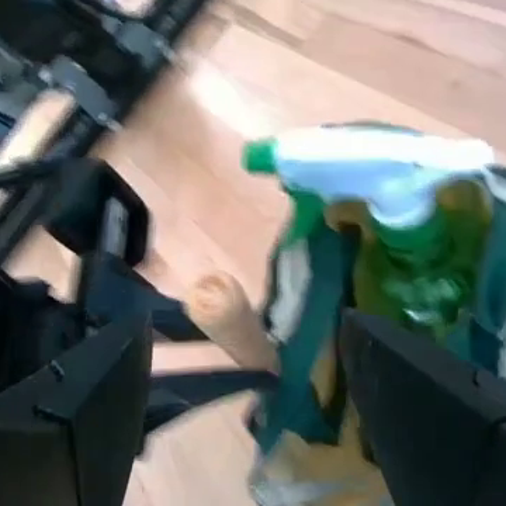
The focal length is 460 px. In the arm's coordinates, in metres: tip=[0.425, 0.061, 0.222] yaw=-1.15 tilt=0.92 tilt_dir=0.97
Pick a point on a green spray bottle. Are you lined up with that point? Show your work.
Green spray bottle: pixel (377, 166)
Where the gripper would land if lowered vertically: (433, 395)
Error right in the picture ~ 0.018 m (measured in the arm's xy plane; from this camera angle, the point appears left of the landing spot)
Error up in the picture ~ 0.081 m
Picture right, in the arm's axes = (cos(yaw), sin(yaw)) = (cos(-1.15), sin(-1.15)) = (0.408, -0.913)
Picture up, in the arm's axes = (-sin(yaw), cos(yaw)) = (0.913, 0.408)
Move = error right * picture right + error up * picture up = 0.018 * (0.408, -0.913) + 0.081 * (0.913, 0.408) = (0.081, 0.017) m
New position = tip + move = (0.425, 0.061) + (0.081, 0.017) = (0.506, 0.078) m
Distance to move = sqrt(0.081**2 + 0.017**2) = 0.083 m
Lined up (within 0.02 m)? 0.083 >= 0.02, so no
